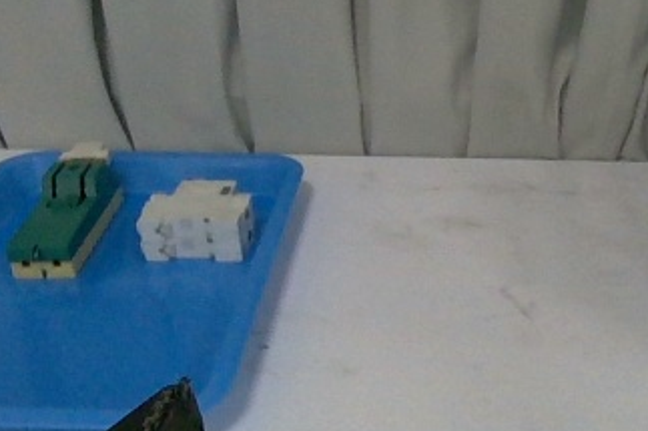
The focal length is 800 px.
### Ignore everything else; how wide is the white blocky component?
approx. 8.3 centimetres

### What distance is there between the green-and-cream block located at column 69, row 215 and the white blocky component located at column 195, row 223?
approx. 9.8 centimetres

